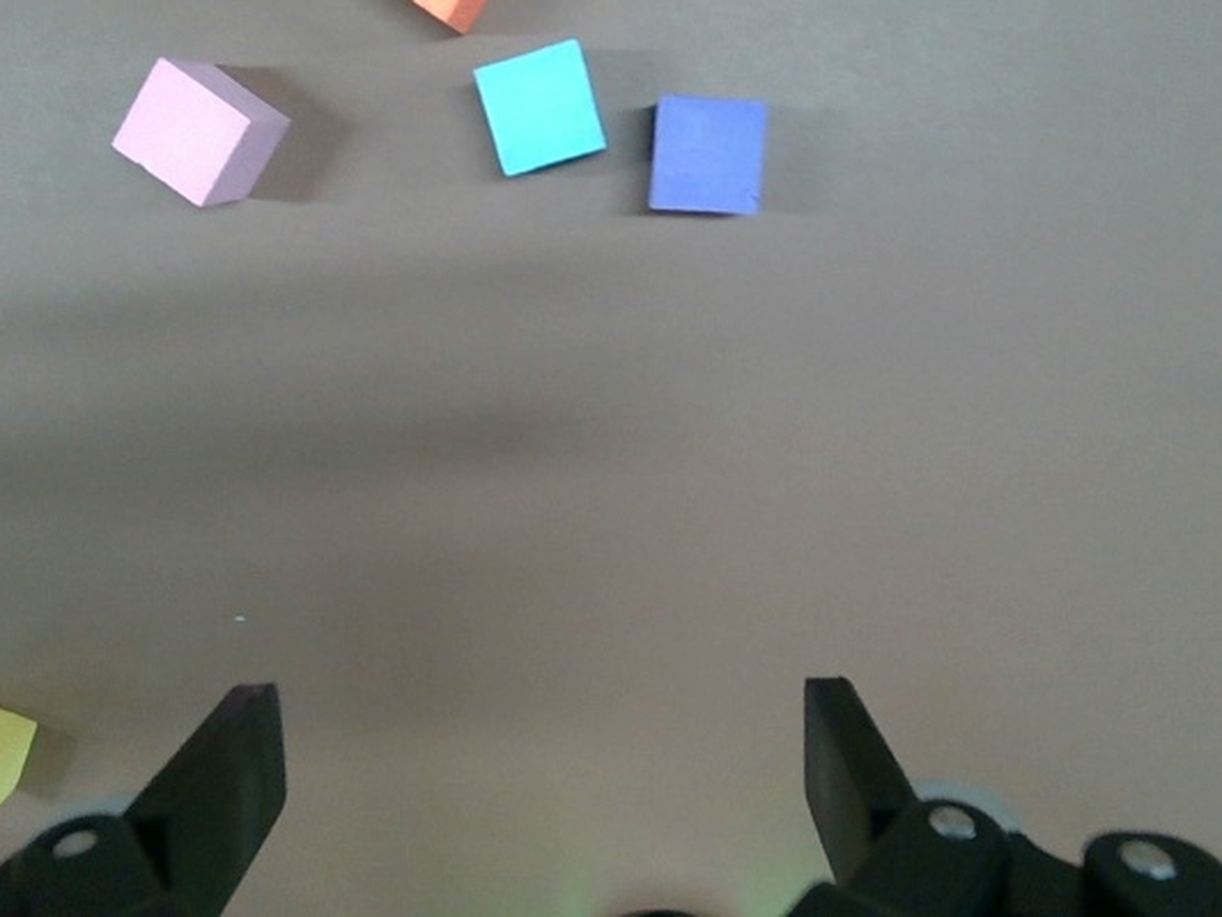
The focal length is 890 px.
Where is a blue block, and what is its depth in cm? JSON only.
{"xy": [536, 95], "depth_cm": 48.7}
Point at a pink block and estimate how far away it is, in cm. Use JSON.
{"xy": [198, 129], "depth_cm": 49.4}
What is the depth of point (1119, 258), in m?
0.544
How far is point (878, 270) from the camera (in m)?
0.555
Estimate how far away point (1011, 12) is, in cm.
51.4
